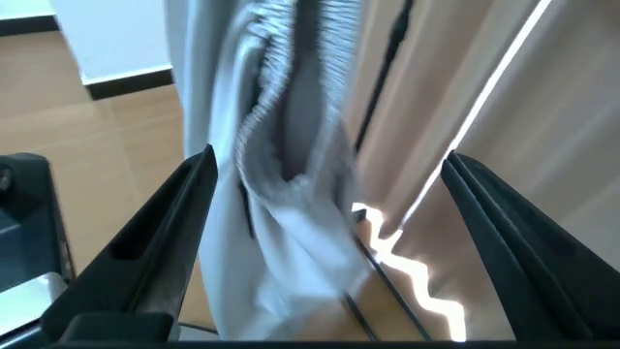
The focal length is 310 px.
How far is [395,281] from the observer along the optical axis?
1052 millimetres
